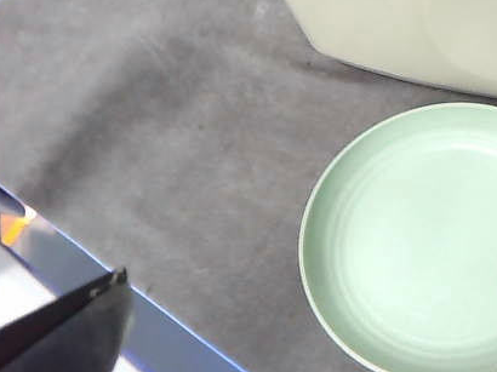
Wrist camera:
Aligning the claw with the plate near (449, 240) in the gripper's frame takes 8.7cm to the right and 10.6cm down.
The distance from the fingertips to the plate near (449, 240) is 26.3cm.
